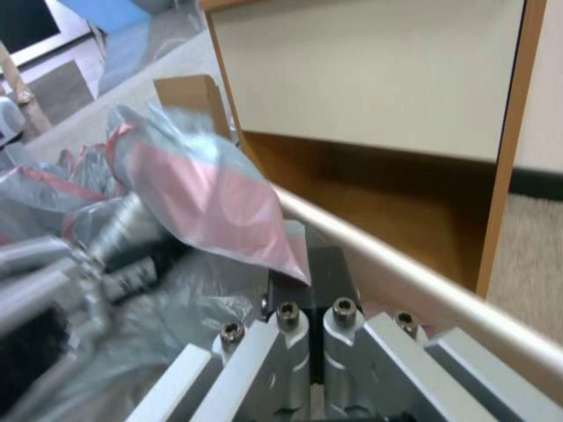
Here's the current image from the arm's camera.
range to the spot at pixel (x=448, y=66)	29cm
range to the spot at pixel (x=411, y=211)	59cm
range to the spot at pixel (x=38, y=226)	72cm
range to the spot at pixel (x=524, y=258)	56cm
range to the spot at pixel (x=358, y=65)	35cm
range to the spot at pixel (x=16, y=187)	69cm
